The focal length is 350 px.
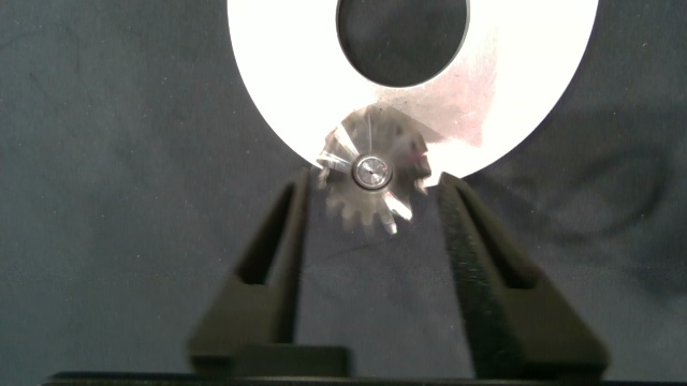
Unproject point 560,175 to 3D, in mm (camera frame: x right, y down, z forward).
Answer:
(97, -8, 155)

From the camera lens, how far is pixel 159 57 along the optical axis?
15.2 centimetres

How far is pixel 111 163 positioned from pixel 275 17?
11.1cm

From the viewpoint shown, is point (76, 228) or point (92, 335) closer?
point (76, 228)

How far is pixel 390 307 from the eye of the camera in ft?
0.621

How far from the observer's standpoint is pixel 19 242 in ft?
0.651

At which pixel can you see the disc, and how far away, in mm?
(538, 97), 139 mm

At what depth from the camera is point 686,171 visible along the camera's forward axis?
14.8cm

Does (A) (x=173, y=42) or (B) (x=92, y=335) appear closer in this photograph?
(A) (x=173, y=42)

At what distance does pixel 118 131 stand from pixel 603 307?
10.14 inches

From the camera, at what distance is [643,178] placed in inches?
5.96

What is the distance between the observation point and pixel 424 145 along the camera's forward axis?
0.118m

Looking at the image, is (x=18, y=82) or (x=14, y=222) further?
(x=14, y=222)

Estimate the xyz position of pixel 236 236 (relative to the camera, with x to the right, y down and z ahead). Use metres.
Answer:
(-0.056, 0.023, 0.182)

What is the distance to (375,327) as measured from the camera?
0.195 m

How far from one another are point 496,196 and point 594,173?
0.042m

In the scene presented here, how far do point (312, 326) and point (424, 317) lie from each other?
0.063 metres

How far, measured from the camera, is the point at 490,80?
0.139 m
